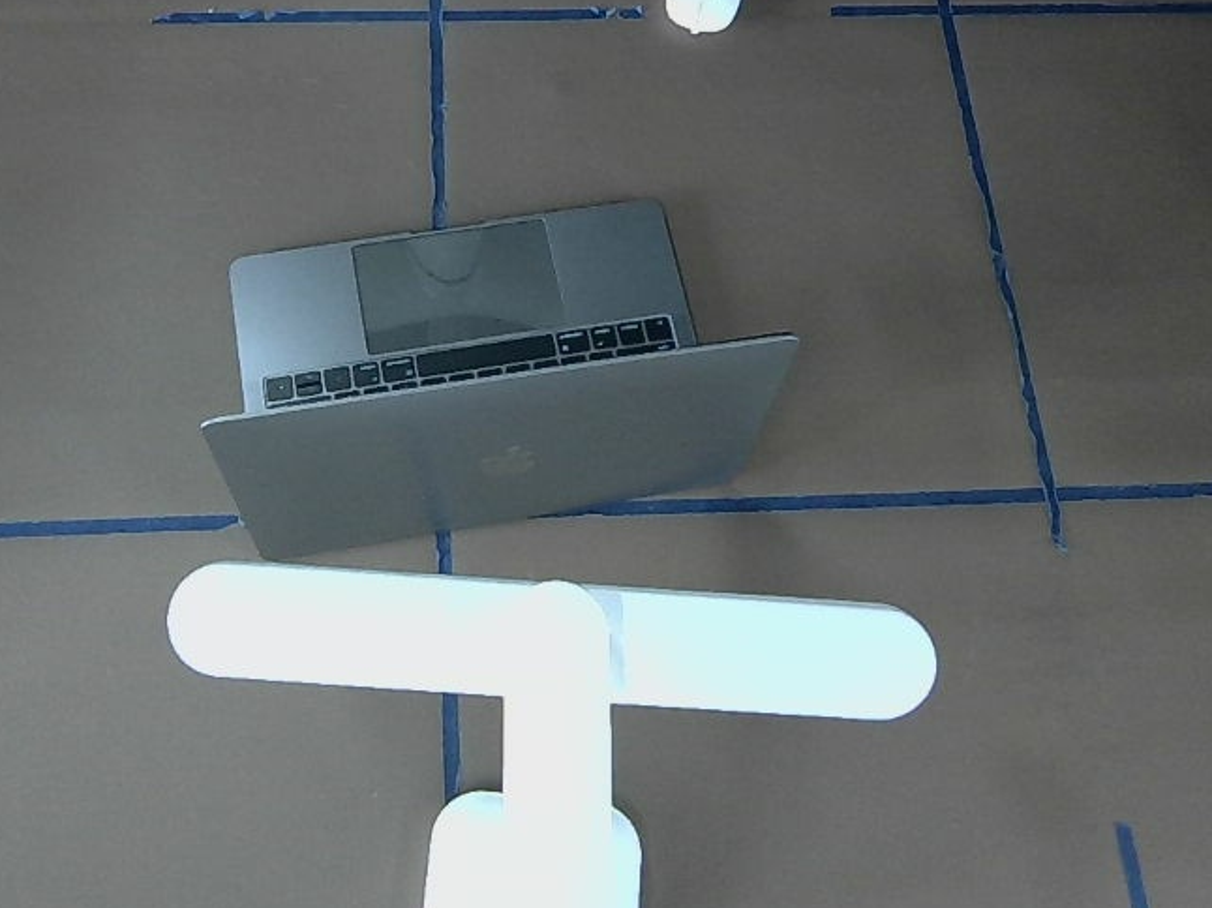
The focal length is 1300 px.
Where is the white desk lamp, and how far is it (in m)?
(530, 886), 0.423 m
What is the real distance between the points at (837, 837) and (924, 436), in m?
0.270
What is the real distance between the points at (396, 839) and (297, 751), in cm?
7.9
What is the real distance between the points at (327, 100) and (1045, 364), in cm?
54.8
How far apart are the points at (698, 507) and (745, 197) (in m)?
0.242
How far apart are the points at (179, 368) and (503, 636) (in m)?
0.476
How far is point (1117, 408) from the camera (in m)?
0.887
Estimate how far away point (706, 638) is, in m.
0.464
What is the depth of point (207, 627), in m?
0.461
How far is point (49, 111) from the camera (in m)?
0.950
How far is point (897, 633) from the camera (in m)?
0.466
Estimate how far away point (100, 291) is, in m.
0.888
